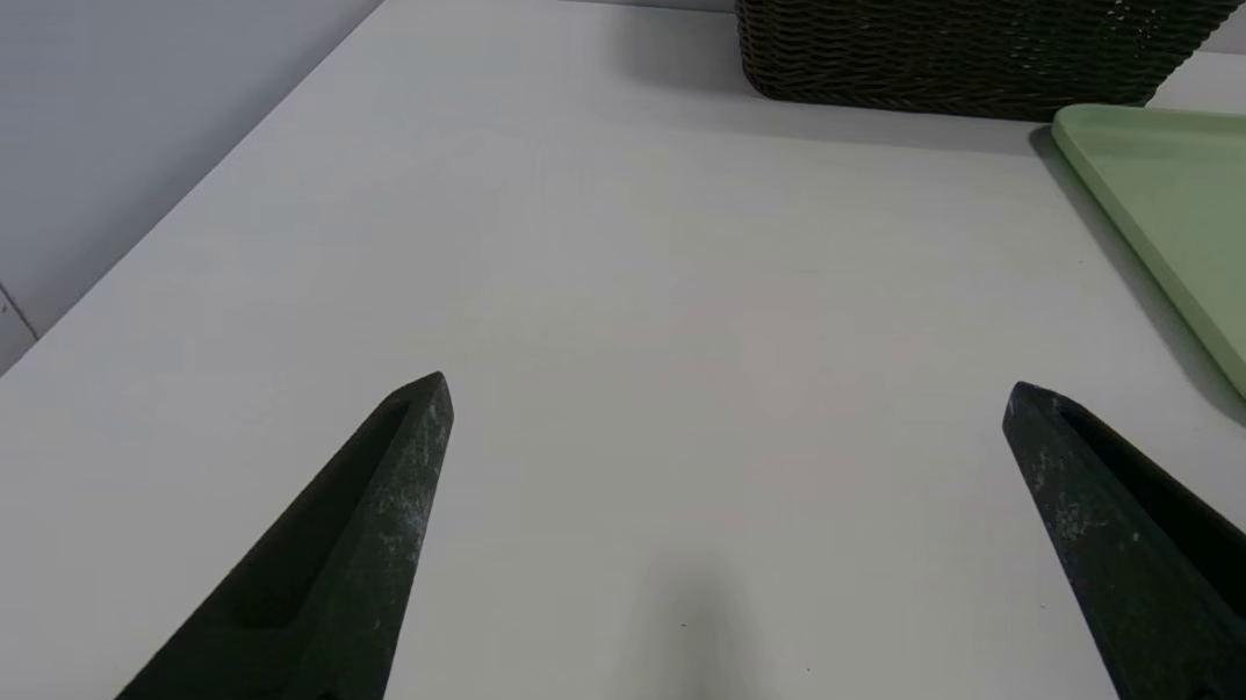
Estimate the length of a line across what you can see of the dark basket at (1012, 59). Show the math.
True span ≈ 23.8 cm
Opposite edges: (742, 60), (1182, 60)
Apparent span = 1182 − 742 = 440 px
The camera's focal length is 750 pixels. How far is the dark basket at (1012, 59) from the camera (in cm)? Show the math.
Distance = focal length × true span / apparent span = 750 × 23.8 / 440 = 40.6 cm
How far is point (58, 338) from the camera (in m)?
0.262
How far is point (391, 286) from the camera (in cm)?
29.5
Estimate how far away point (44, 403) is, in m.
0.240
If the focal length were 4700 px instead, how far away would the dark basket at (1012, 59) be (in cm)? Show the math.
Distance = focal length × true span / apparent span = 4700 × 23.8 / 440 = 254.2 cm
